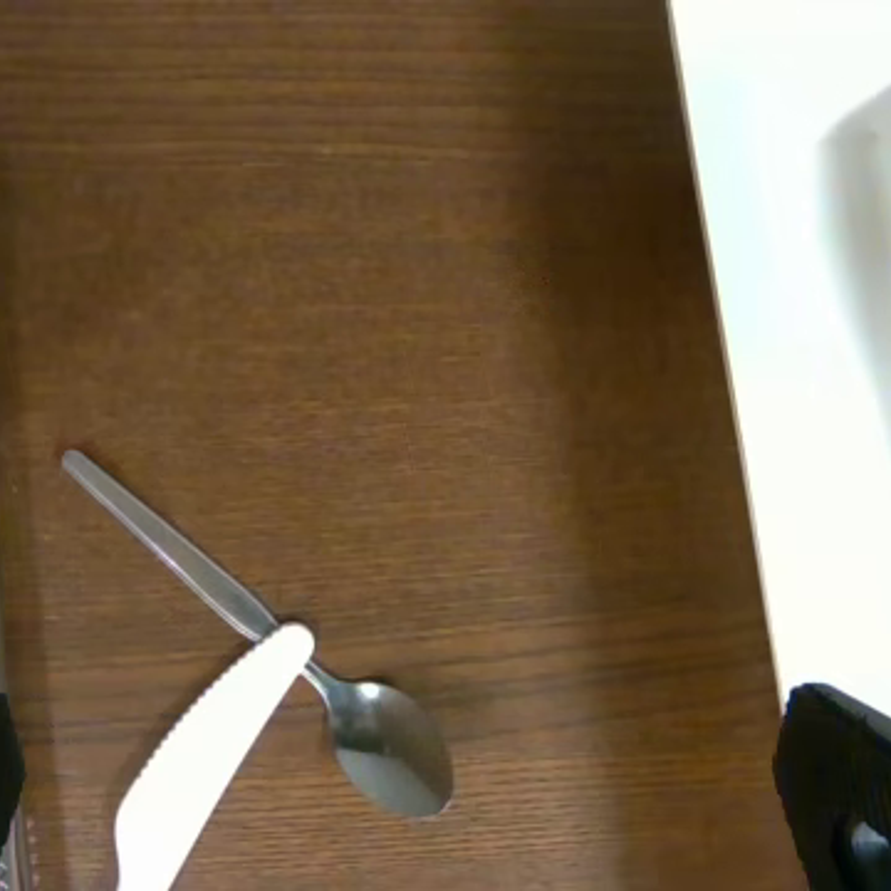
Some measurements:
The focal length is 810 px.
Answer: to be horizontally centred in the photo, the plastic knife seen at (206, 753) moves right.
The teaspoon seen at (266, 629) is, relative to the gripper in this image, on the left.
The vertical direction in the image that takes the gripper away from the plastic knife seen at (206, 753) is up.
